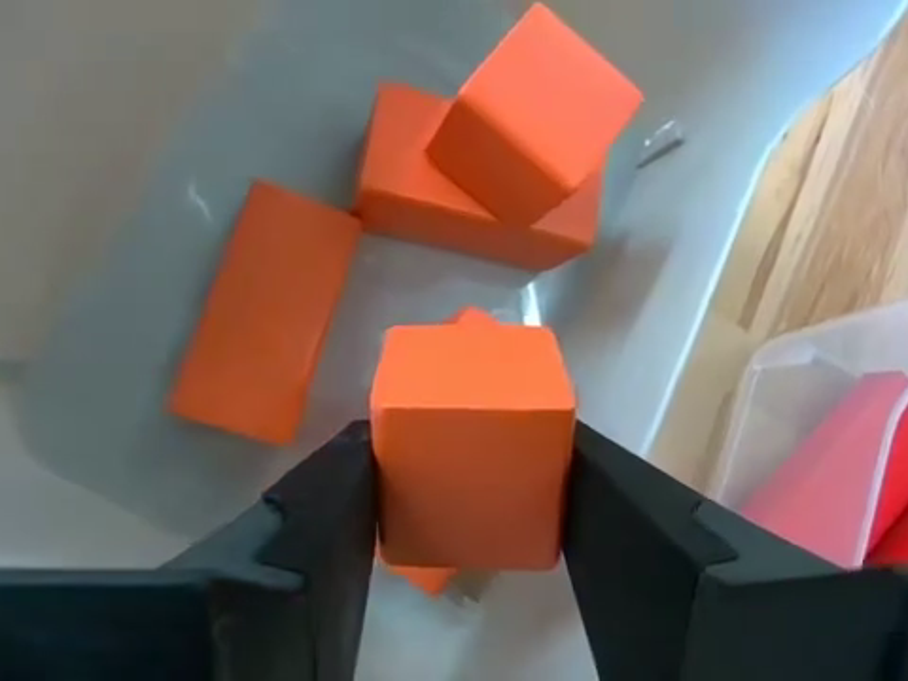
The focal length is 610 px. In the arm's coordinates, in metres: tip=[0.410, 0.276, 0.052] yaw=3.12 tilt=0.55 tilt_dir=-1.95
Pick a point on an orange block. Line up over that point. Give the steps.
Orange block: pixel (471, 462)
Spot straight below the gripper: (469, 453)
Offset right in the picture ~ -0.006 m
Offset up in the picture ~ -0.001 m
Picture right, in the arm's axes = (cos(yaw), sin(yaw)) = (cos(3.12), sin(3.12)) = (-1.000, 0.022)
Picture up, in the arm's axes = (-sin(yaw), cos(yaw)) = (-0.022, -1.000)
Move = offset right * picture right + offset up * picture up = -0.006 * (-1.000, 0.022) + (-0.001) * (-0.022, -1.000) = (0.006, 0.001) m
New position = tip + move = (0.410, 0.276) + (0.006, 0.001) = (0.416, 0.277) m
Length of the move = sqrt(0.006**2 + 0.001**2) = 0.006 m
Lined up before the move (within 0.02 m)? 0.006 < 0.02, so yes
